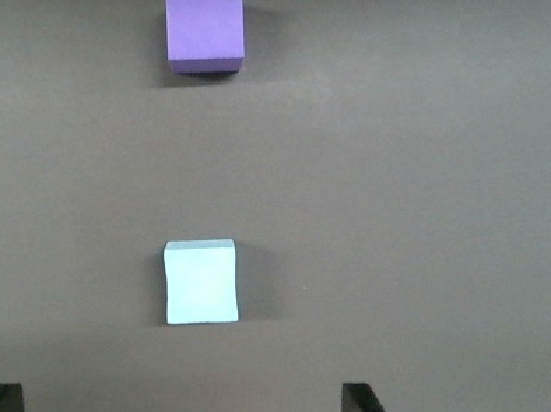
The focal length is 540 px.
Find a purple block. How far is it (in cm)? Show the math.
Position in the image: (206, 13)
Endpoints: (166, 28), (242, 26)
Apparent size = sqrt((242 - 166)^2 + (28 - 26)^2) = 76 px
Real size ≈ 6.0 cm
Distance = focal length * real size / apparent size = 540 * 6.0 / 76 = 42.6 cm
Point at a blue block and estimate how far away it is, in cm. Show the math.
Position in the image: (199, 266)
Endpoints: (168, 283), (233, 280)
Apparent size = sqrt((233 - 168)^2 + (283 - 280)^2) = 65 px
Real size ≈ 5.3 cm
Distance = focal length * real size / apparent size = 540 * 5.3 / 65 = 44.0 cm
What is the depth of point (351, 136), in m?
0.489
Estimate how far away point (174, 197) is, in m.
0.493
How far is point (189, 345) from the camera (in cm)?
50.3
